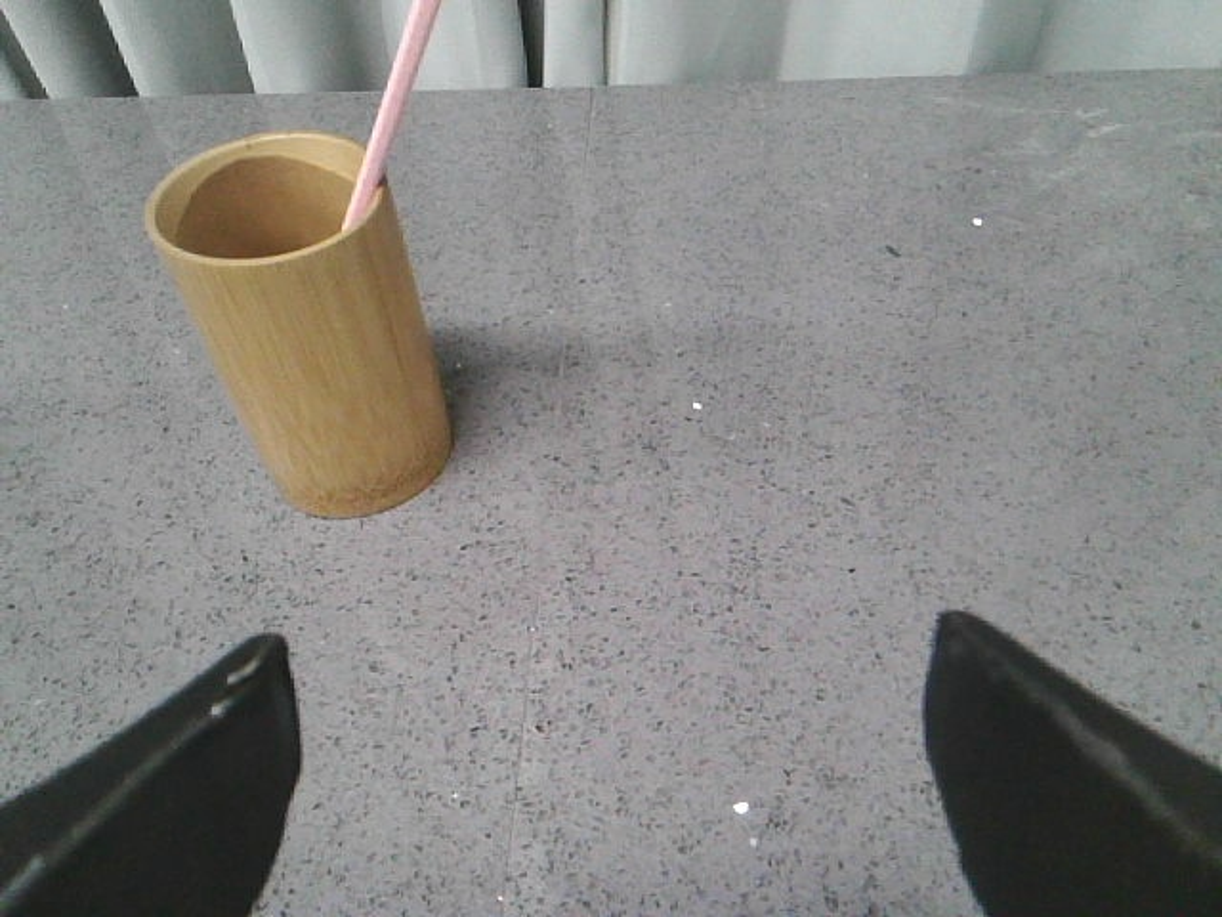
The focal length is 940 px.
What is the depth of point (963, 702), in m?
0.10
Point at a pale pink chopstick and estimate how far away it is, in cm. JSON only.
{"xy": [413, 39], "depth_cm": 27.9}
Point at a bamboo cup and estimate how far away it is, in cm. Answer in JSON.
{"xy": [302, 306], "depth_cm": 30.2}
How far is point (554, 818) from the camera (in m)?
0.30
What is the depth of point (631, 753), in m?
0.31
